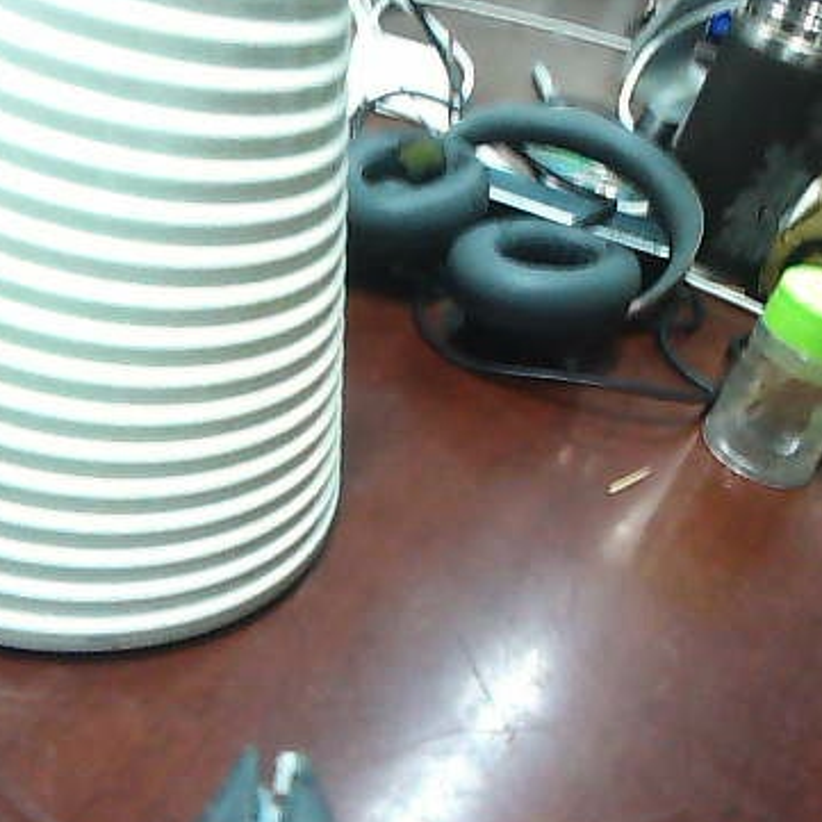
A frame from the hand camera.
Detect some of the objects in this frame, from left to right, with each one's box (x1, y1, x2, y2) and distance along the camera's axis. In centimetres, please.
1. dark gray headphones: [348, 105, 704, 344], 45.5 cm
2. black cable: [412, 289, 706, 405], 45.5 cm
3. black cable: [654, 287, 720, 405], 52.6 cm

